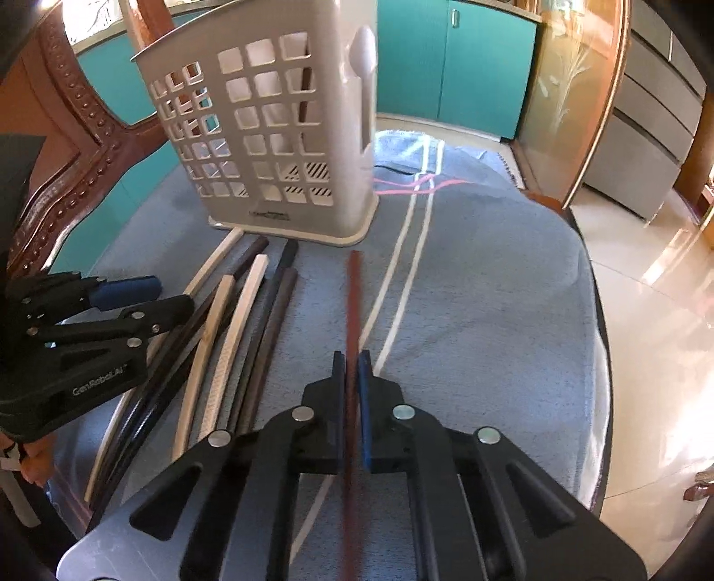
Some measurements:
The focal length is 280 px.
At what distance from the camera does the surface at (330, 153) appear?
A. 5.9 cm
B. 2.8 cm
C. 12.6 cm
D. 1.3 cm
C
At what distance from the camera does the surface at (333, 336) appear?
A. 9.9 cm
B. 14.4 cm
B
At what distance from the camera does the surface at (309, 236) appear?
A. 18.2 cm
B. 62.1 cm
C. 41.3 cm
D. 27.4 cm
A
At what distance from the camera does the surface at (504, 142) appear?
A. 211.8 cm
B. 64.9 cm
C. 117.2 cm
C
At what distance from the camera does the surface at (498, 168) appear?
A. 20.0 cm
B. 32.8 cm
A
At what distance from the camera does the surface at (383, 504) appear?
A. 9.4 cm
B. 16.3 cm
A
